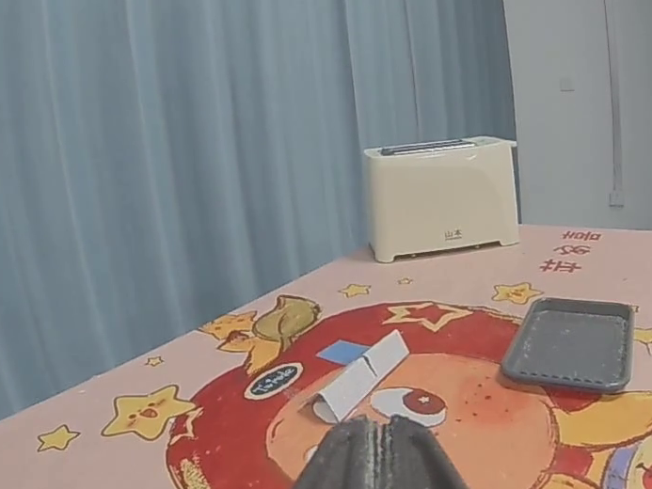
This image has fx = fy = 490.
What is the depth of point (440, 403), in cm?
36.7
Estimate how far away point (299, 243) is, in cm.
141.3
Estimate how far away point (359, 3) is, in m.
1.625
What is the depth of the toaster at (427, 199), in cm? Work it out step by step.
True size ~ 22.2 cm
Edges: (367, 206), (514, 191)
Size in pixels = sqrt((514 - 367)**2 + (206 - 191)**2) = 148 px
Depth = focal length * true size / size in pixels = 490 * 22.2 / 148 = 73.5 cm
